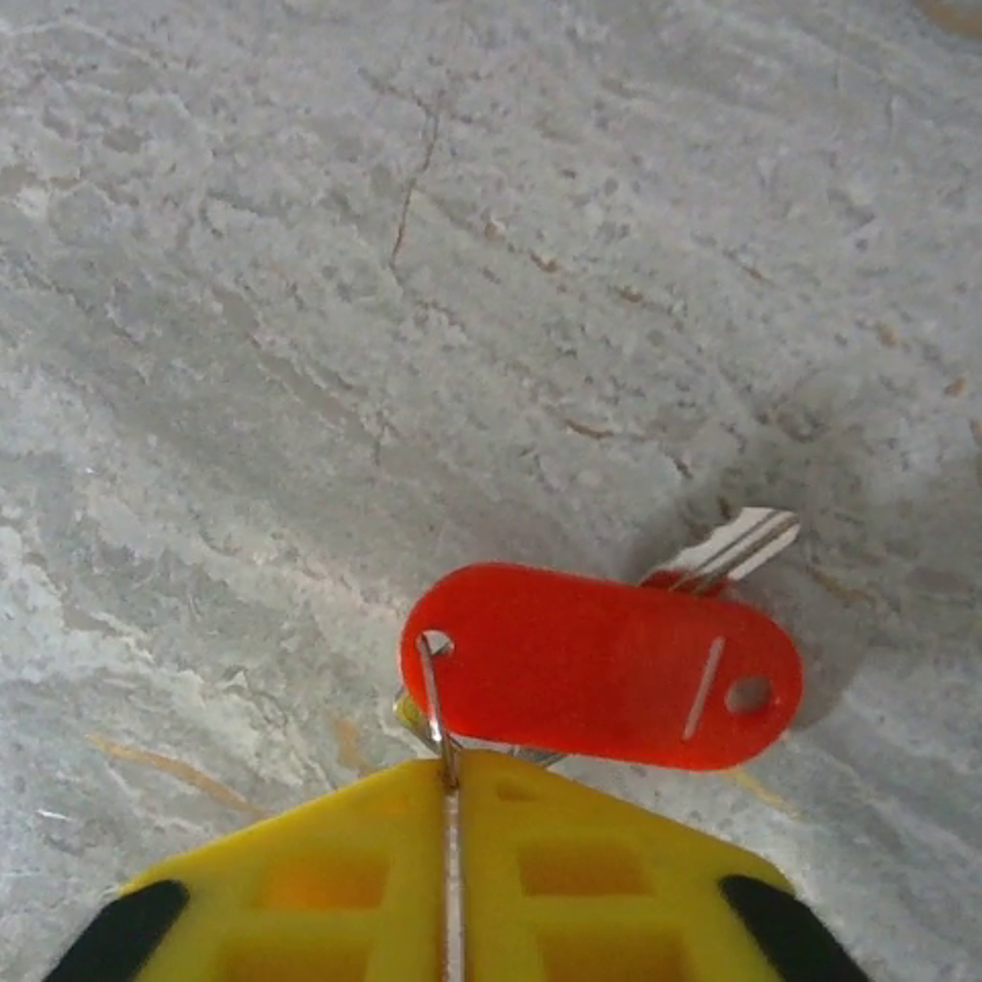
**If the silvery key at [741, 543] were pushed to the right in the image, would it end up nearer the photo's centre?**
no

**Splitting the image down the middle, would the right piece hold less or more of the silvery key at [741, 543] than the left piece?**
more

